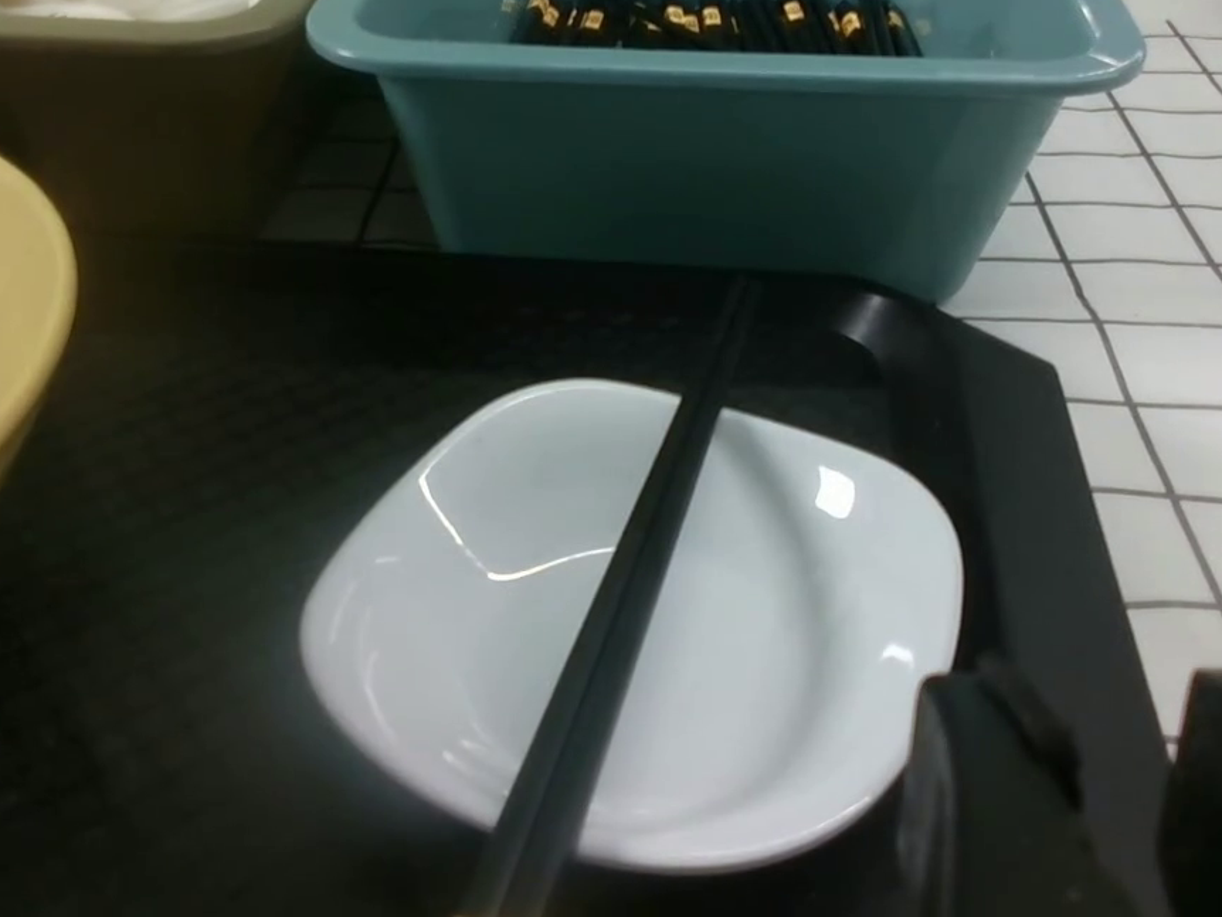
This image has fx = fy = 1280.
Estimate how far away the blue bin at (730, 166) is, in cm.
35.3
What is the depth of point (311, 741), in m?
0.280
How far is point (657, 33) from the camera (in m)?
0.575
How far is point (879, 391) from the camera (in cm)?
38.2
